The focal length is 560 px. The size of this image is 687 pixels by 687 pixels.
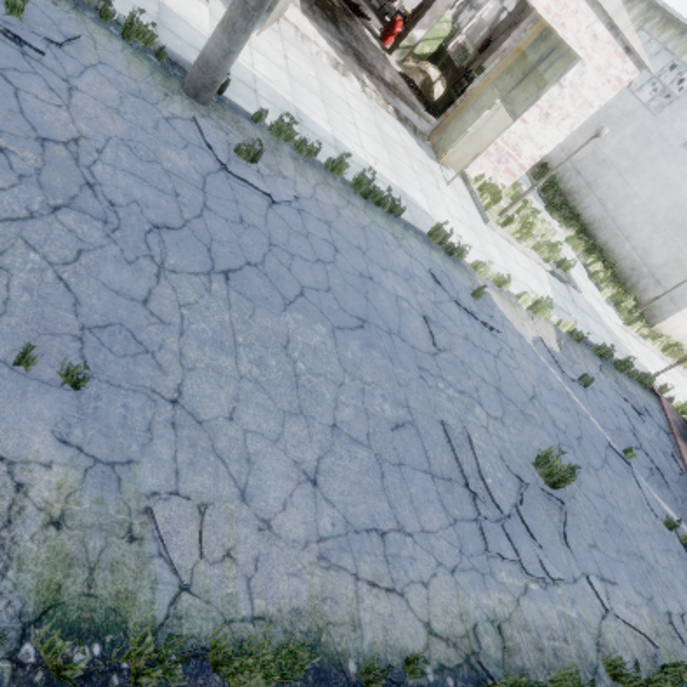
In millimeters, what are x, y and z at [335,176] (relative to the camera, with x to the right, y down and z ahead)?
(-214, -3063, 10682)

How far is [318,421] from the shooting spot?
6036 millimetres

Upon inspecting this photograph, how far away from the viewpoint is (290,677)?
3773 millimetres

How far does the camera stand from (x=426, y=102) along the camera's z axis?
20.1 meters

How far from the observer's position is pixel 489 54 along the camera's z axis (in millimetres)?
21871

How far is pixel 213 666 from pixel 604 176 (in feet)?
99.3

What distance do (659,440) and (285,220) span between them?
1242 centimetres

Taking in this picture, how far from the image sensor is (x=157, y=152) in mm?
6959

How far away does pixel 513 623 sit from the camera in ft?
20.5

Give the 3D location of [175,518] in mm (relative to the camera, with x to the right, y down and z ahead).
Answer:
(-1288, 1339, 4038)

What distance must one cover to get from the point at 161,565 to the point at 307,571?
4.40ft

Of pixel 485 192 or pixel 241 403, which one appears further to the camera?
pixel 485 192

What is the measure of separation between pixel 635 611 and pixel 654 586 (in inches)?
55.0

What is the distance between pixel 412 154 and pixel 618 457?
8.97 metres

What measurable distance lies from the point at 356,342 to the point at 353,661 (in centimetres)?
409

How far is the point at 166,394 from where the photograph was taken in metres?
4.75

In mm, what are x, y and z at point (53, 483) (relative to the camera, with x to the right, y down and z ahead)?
(-2006, 971, 3574)

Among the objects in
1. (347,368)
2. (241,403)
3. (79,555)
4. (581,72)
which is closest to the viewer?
(79,555)

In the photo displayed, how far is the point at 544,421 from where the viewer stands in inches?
421

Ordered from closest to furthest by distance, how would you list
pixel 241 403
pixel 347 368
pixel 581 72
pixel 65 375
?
pixel 65 375, pixel 241 403, pixel 347 368, pixel 581 72

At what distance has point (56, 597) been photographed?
3.18m

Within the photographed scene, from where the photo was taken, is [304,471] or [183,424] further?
[304,471]

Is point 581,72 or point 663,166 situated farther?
point 663,166
